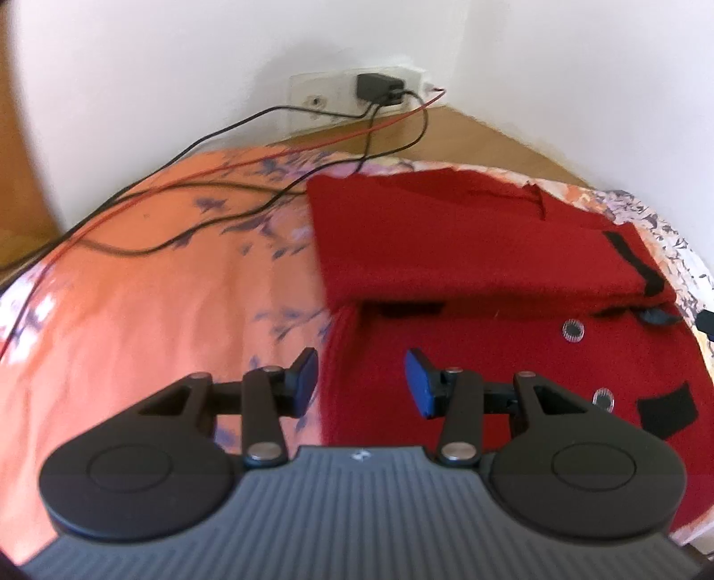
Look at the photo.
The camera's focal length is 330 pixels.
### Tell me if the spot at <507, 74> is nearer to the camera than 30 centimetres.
Nope

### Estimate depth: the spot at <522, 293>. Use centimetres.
Approximately 23.9 centimetres

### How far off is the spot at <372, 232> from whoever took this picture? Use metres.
Approximately 0.266 metres

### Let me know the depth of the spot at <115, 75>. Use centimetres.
Approximately 21.8 centimetres

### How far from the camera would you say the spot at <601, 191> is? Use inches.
Approximately 20.7 inches

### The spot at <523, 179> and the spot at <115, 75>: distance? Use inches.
Approximately 21.7 inches

